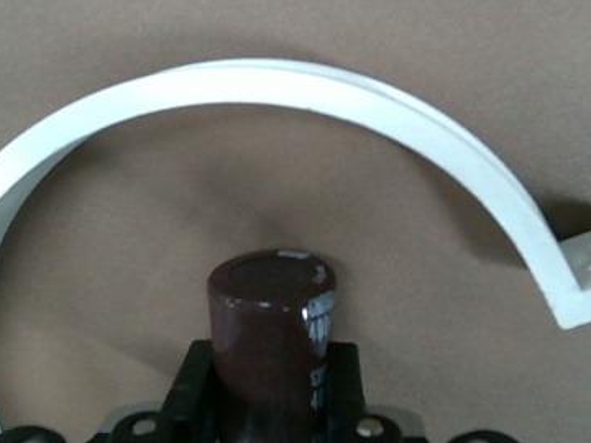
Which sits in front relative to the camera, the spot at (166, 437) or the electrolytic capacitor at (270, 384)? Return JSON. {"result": "spot at (166, 437)"}
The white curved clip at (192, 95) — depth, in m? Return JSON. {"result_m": 0.128}
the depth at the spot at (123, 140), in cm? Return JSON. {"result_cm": 15.4}
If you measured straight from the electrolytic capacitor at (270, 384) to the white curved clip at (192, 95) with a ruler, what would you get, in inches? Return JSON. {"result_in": 2.6}
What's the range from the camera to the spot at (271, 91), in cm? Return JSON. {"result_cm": 12.6}
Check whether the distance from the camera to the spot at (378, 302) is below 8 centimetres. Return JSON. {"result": false}
